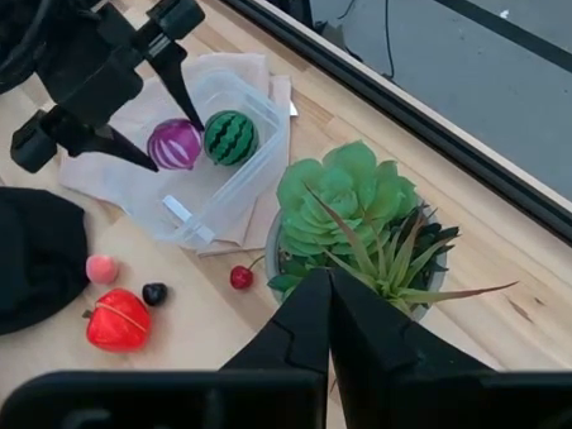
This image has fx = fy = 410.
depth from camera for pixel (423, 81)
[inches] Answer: 56.6 inches
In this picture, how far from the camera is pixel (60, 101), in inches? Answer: 10.2 inches
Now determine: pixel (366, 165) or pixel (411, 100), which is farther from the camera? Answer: pixel (411, 100)
